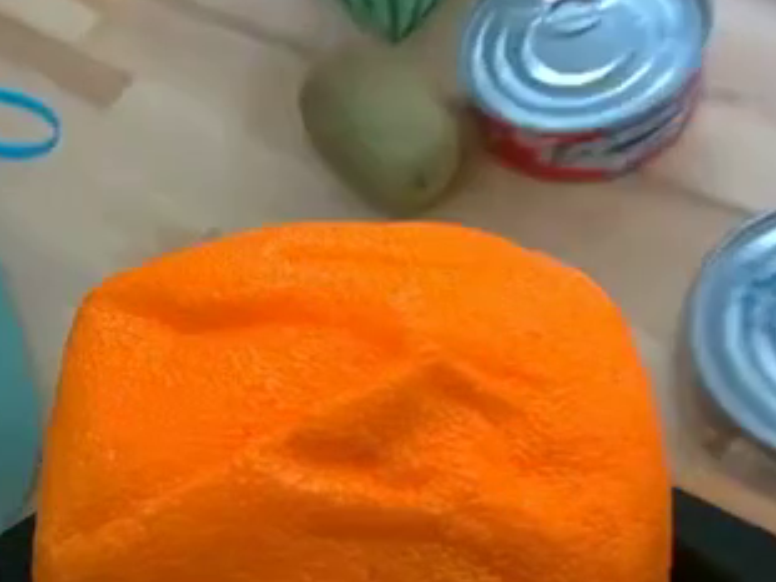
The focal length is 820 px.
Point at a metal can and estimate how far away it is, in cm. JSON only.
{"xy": [587, 33], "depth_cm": 28.6}
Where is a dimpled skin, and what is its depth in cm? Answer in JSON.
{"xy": [355, 530], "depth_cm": 6.7}
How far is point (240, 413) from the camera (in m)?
0.072
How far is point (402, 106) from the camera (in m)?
0.286
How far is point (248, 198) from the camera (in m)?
0.345
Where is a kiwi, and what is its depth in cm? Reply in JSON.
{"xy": [378, 118], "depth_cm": 28.6}
